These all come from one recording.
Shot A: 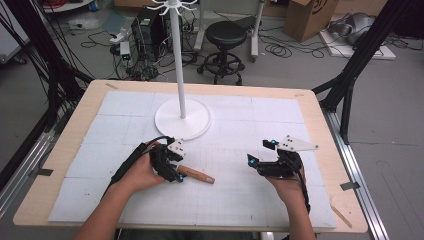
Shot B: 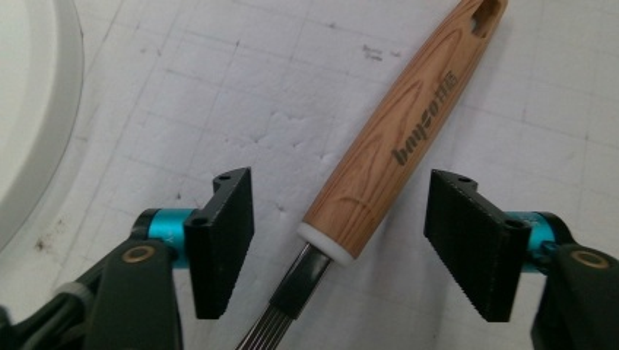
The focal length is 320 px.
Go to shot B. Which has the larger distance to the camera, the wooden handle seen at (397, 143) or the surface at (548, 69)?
surface at (548, 69)
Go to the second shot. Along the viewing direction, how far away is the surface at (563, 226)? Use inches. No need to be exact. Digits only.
3
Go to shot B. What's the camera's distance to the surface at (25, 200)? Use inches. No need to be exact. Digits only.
5
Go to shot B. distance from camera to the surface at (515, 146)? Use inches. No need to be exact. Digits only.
5
